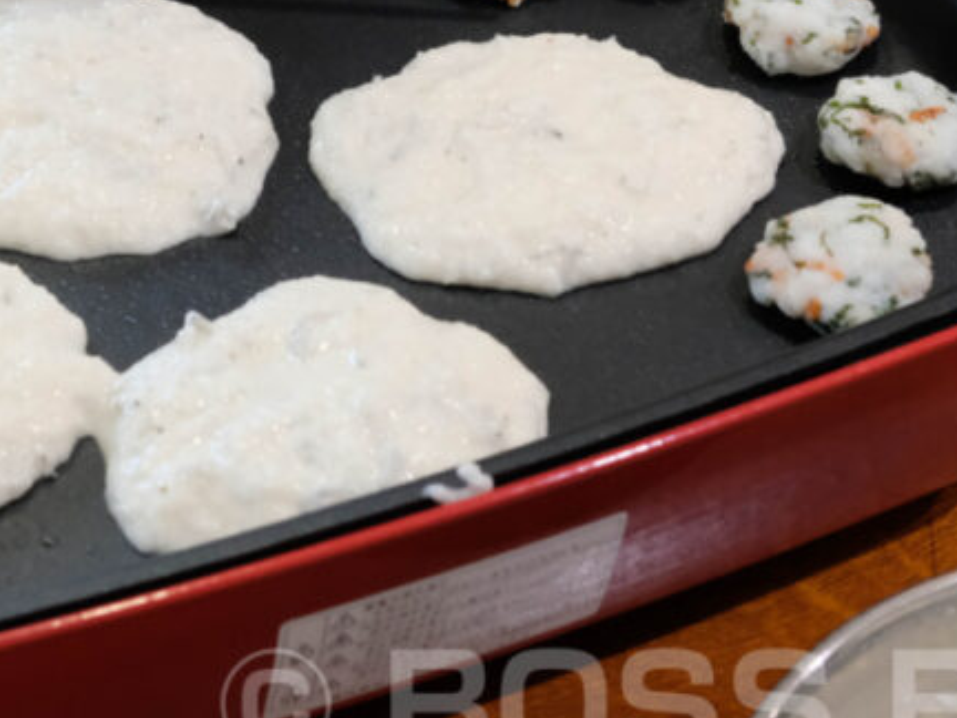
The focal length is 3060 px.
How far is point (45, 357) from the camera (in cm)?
70.8
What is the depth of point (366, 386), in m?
0.70
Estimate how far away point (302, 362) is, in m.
0.70
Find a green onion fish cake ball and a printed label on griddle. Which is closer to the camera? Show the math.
Green onion fish cake ball: pixel (840, 264), depth ≈ 71.1 cm
Printed label on griddle: pixel (457, 608), depth ≈ 64.6 cm
Depths: 64.6 < 71.1
Answer: printed label on griddle
